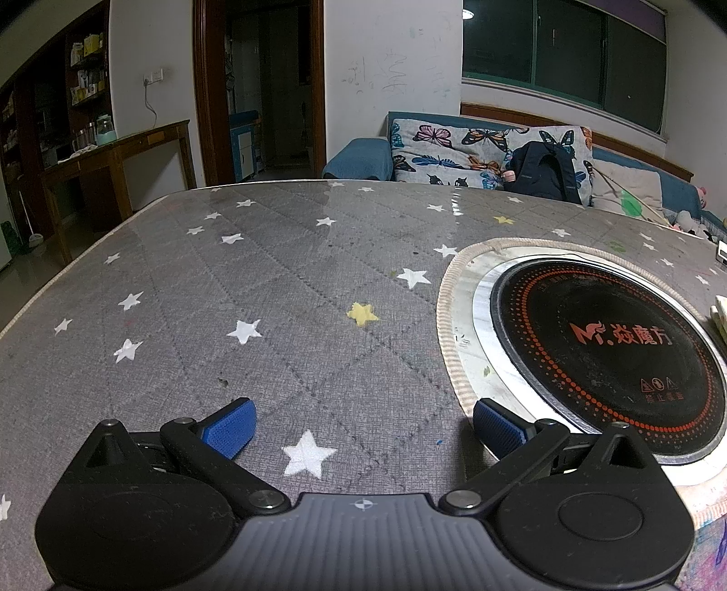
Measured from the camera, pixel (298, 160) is 135.0 in away.
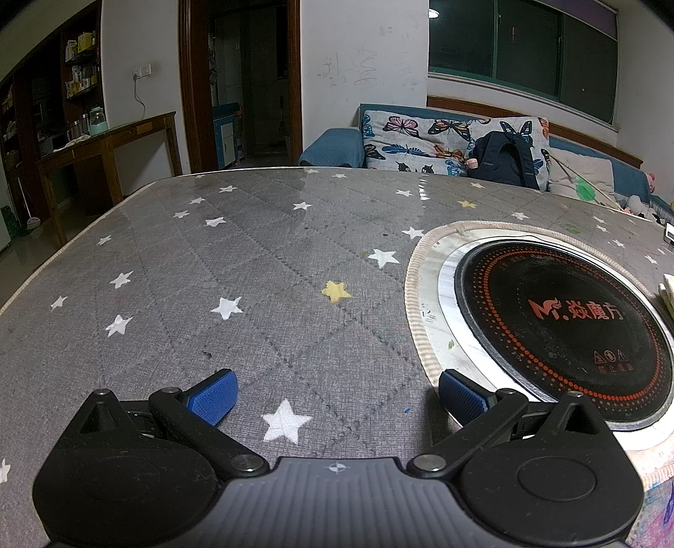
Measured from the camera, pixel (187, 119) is 70.9 in away.
